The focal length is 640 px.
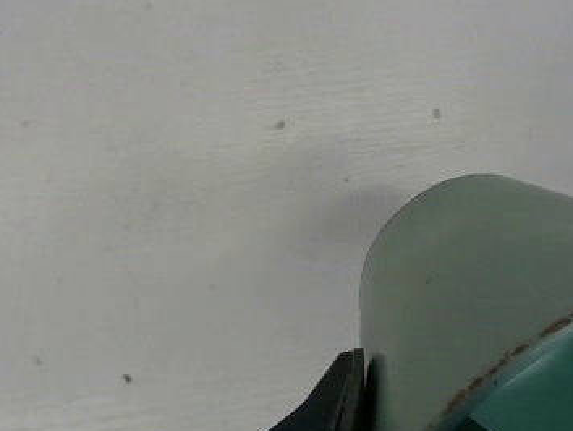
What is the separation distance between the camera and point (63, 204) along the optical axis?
31.1 centimetres

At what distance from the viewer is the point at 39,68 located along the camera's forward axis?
0.30 meters

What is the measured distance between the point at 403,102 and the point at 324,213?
0.212 ft

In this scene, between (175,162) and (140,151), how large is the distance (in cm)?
1.6

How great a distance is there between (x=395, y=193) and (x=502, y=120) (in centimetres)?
6.3

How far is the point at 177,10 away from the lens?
30.0 cm

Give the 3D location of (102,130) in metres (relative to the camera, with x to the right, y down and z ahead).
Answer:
(-0.082, -0.038, 0.307)

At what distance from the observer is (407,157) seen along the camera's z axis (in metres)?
0.30

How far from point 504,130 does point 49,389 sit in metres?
0.25

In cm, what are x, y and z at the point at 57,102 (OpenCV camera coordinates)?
(-10.1, -5.0, 30.6)

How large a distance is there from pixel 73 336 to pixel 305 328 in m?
0.11

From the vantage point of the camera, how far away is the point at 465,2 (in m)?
0.30

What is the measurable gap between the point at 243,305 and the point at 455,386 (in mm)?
237

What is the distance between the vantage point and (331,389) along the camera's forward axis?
110 millimetres

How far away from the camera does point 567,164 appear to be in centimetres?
30.4

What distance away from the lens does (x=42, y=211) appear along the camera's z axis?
0.31 meters

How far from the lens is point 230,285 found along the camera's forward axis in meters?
0.31

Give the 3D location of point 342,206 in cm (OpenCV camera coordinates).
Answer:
(2.7, -0.4, 30.8)
